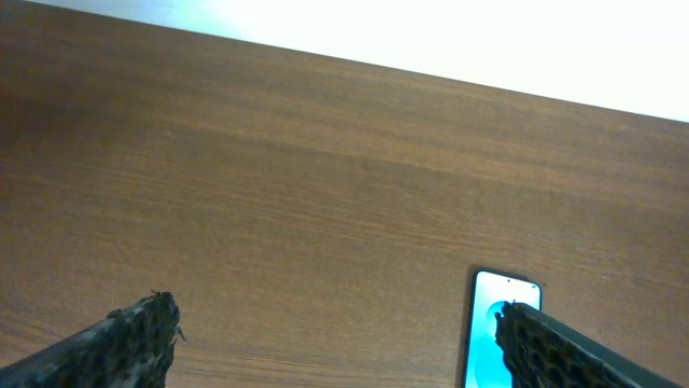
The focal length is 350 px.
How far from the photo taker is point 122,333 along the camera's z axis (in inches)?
2.89

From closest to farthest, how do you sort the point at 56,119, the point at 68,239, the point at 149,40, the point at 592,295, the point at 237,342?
the point at 237,342 → the point at 68,239 → the point at 592,295 → the point at 56,119 → the point at 149,40

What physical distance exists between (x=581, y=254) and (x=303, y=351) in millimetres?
345

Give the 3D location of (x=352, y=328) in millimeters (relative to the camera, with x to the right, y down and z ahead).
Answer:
(8, 140, 366)

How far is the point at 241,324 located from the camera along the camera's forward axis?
359 mm

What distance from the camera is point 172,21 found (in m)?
0.48

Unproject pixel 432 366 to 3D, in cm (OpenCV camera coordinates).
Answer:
(9.0, 17.8, 35.9)

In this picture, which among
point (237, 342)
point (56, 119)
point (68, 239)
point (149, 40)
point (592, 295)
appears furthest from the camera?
point (149, 40)

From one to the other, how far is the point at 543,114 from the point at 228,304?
1.562 feet

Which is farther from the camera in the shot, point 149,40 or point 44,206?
point 149,40

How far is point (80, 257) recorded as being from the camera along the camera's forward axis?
370 millimetres

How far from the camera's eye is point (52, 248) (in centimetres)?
37.1

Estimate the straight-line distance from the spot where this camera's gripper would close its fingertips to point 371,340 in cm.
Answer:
29.5

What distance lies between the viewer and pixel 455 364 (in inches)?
14.22

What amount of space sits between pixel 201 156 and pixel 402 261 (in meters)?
0.27

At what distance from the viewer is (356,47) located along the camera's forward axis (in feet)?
1.56

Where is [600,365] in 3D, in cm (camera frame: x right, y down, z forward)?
(4.6, 3.1, 6.2)

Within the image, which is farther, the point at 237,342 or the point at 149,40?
the point at 149,40

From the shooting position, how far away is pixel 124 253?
37.5cm

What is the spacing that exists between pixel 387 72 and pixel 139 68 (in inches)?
13.16

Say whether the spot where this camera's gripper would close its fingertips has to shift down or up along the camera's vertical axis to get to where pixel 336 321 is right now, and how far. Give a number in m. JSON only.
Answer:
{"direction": "down", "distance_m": 0.100}

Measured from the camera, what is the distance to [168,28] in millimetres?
490

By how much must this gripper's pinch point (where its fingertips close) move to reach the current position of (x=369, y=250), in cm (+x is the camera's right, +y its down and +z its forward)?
(2.9, 3.0, 30.3)

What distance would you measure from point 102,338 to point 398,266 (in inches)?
13.68

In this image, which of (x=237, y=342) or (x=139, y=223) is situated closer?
(x=237, y=342)

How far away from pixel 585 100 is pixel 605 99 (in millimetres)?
25

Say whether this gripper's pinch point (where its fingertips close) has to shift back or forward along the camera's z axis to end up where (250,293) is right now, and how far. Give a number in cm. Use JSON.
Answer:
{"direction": "forward", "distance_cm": 27.6}
